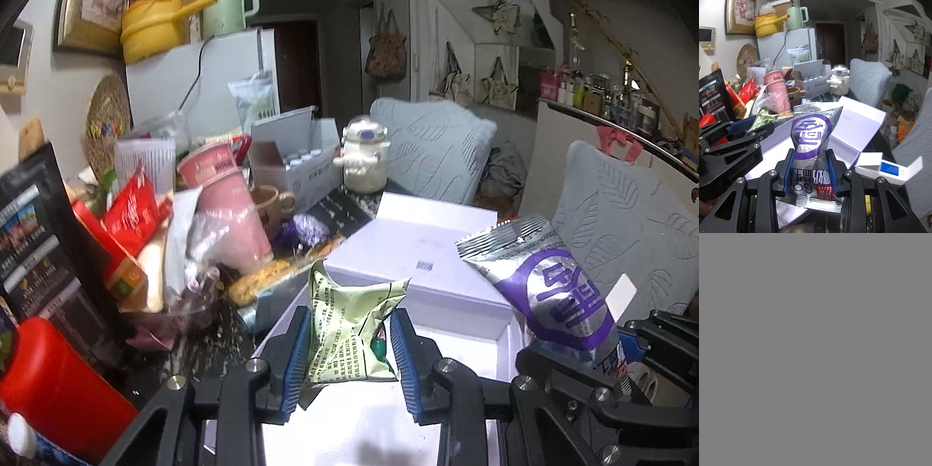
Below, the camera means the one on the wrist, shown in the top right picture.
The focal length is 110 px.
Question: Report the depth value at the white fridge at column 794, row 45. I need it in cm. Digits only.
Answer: 77.2

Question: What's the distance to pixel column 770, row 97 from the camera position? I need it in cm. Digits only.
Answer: 33.9

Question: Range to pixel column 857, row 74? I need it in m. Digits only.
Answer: 0.642

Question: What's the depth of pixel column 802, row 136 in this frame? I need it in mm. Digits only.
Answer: 98

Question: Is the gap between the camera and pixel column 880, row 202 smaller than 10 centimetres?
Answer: yes

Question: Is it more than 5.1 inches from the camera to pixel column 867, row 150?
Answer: yes

